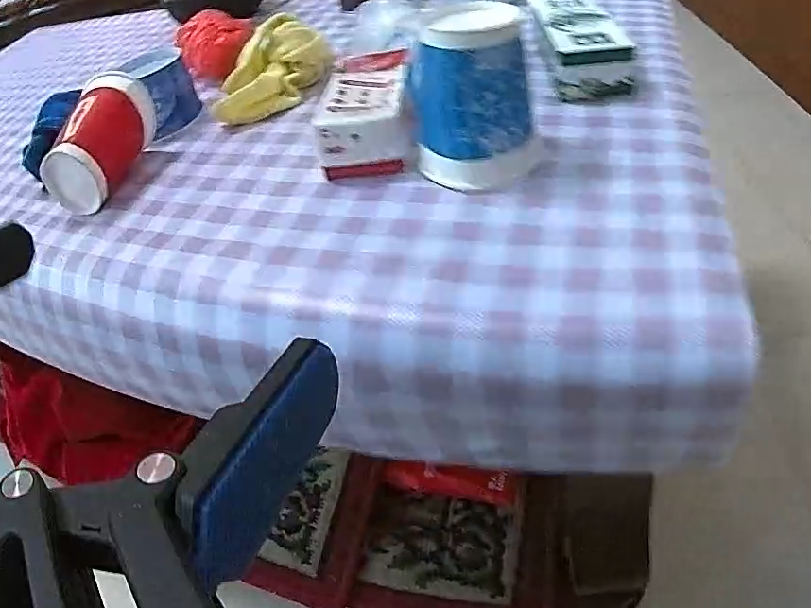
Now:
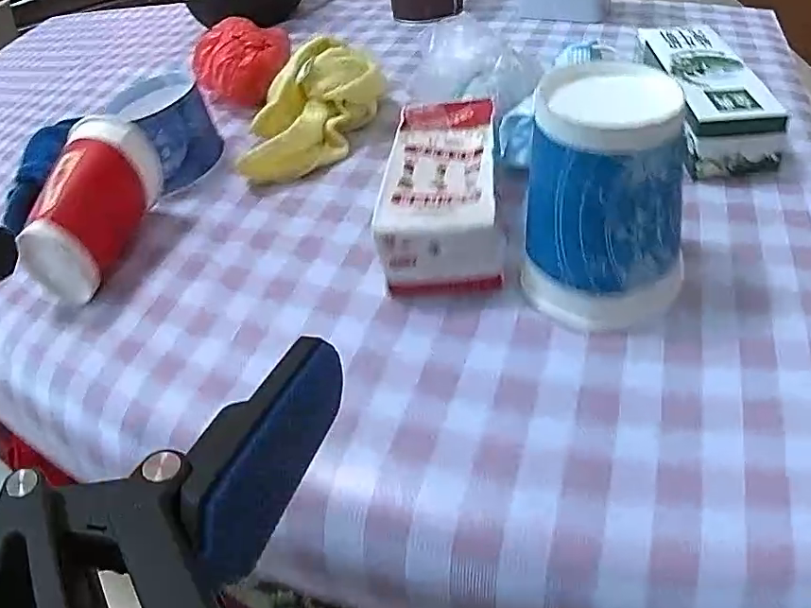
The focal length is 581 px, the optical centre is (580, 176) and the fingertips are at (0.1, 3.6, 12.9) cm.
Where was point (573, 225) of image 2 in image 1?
[445, 108]
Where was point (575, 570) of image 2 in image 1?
[435, 331]
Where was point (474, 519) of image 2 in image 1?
[367, 301]
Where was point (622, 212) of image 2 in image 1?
[475, 93]
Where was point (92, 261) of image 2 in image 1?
[102, 177]
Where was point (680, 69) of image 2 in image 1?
[553, 22]
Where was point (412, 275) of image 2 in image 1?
[341, 161]
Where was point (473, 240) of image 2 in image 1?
[381, 128]
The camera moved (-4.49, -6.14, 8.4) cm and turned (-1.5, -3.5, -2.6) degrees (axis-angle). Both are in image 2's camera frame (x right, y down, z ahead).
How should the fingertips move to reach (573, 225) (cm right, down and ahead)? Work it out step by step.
Match in image 1: (445, 108)
Lens distortion: small
With the camera's turn undone = (445, 108) rotated by (1.5, 3.5, 2.6) degrees = (485, 88)
Disparity in y = 88 − 225 = -137 px
Pixels from centre = 88 − 176 = -88 px
Depth = (focal length × move down − pixels from centre × move ahead) ÷ disparity = (581 × (-6.14) − (-88) × 8.4) ÷ (-137) = (-3567.34 − (-739.2)) ÷ (-137) = -2828.14 ÷ (-137) = 20.6 cm
Right of the camera = (x − centre x) × depth ÷ focal length = (573 − 580) × 20.6 ÷ 581 = -0.2 cm
Down from the camera = (y − centre y) × depth ÷ focal length = (225 − 176) × 20.6 ÷ 581 = 1.7 cm
From the fingertips = (right, down, depth) − fingertips = (-0.2, 1.7, 20.6) − (0.1, 3.6, 12.9) = (-0.3, -1.9, 7.7) cm
Would closing now pinch that exact spot? no
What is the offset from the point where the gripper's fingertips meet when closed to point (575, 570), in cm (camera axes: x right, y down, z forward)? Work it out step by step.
Match in image 1: (435, 331)
Lens distortion: too large to triangulate
Estimated depth ≈ 14.1 cm
Right of the camera ≈ -0.2 cm
Down from the camera ≈ 11.5 cm
From the fingertips = (right, down, depth) − fingertips = (-0.2, 11.5, 14.1) − (0.1, 3.6, 12.9) = (-0.3, 7.9, 1.2) cm
Would closing now pinch that exact spot? no
